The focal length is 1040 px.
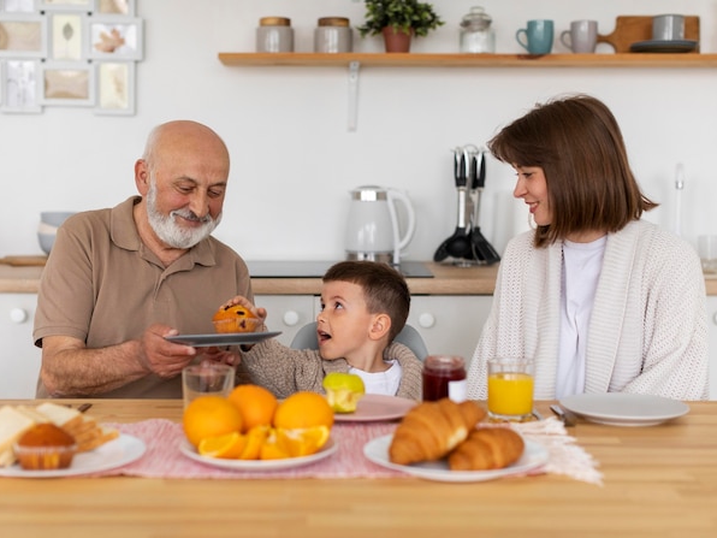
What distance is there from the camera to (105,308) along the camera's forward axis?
2.29 meters

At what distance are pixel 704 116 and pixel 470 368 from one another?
5.63 ft

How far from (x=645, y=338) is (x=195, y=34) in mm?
2038

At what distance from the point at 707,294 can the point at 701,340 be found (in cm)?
101

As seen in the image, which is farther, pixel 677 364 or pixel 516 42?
pixel 516 42

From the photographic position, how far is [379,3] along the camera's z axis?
3496 millimetres

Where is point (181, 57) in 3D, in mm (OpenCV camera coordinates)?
(-619, -739, 3640)

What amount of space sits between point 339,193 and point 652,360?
1.67 metres

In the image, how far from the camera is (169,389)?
2319mm

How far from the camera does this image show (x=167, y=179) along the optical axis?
91.8 inches

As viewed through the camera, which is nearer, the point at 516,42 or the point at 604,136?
the point at 604,136

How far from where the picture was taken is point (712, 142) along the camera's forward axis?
372 centimetres

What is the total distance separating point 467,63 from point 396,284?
138 cm

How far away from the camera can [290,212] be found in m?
3.71

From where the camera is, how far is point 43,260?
3.49 m

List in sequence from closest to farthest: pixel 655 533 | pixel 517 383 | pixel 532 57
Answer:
1. pixel 655 533
2. pixel 517 383
3. pixel 532 57

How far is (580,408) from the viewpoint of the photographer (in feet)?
5.66

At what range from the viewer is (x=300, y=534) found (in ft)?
3.85

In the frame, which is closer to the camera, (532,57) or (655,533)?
(655,533)

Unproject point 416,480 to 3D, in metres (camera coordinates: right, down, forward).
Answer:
(0.08, 0.28, 1.37)

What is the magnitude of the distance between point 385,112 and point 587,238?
1.41m

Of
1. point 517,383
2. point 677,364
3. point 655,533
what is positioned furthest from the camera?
point 677,364

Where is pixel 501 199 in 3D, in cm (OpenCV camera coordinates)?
(51, -25, 370)
